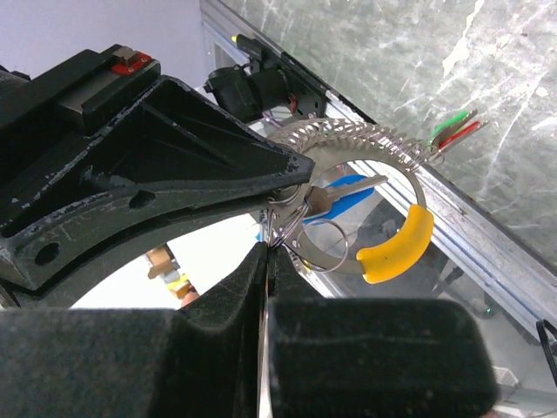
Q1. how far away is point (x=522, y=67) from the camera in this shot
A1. 11.2 inches from the camera.

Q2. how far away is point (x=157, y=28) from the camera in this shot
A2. 27.0 inches from the camera.

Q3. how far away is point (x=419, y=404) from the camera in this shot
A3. 1.1 inches from the camera.

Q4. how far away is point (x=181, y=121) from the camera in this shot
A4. 6.2 inches from the camera.

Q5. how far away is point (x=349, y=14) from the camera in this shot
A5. 16.0 inches from the camera.

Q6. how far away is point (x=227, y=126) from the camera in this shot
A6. 6.3 inches from the camera.

